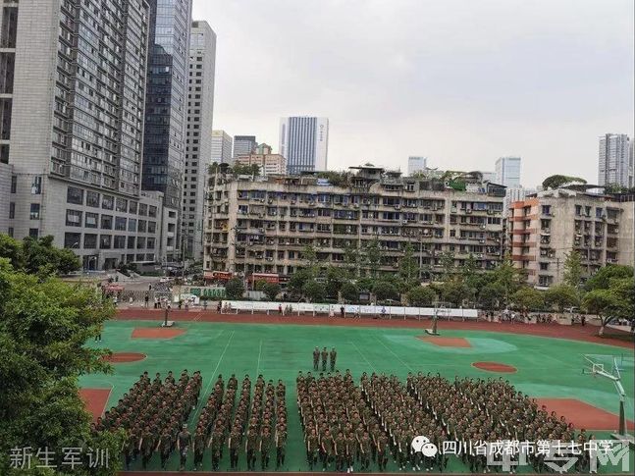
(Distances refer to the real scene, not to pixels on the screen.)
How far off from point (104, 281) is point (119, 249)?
1817 cm

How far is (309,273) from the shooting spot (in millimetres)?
51688

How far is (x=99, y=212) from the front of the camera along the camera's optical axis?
69.7 meters

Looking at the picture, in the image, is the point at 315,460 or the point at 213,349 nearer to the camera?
the point at 315,460

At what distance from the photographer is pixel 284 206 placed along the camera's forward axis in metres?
63.8

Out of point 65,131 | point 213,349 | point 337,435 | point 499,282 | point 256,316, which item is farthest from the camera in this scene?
point 65,131

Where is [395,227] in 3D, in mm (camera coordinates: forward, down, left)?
(64491, -1300, -9365)

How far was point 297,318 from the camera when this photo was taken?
141 ft

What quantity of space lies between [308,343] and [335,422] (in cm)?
1724

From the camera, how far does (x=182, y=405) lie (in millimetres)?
16582

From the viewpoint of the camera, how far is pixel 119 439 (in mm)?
11175

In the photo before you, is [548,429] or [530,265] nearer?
[548,429]

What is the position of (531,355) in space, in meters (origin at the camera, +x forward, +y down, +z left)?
(31.64, 6.98, -12.68)

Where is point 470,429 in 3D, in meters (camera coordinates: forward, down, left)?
(15.24, 5.46, -4.37)

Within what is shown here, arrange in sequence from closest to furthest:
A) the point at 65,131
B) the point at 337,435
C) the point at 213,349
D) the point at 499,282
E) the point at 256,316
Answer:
the point at 337,435 < the point at 213,349 < the point at 256,316 < the point at 499,282 < the point at 65,131

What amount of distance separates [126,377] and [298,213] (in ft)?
139

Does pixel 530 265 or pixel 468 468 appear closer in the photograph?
pixel 468 468

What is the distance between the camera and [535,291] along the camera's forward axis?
4773cm

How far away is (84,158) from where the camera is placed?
65.3m

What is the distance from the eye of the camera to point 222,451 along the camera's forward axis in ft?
49.4

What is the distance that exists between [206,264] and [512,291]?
3612 centimetres

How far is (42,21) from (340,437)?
59765 mm

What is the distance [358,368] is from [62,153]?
1938 inches
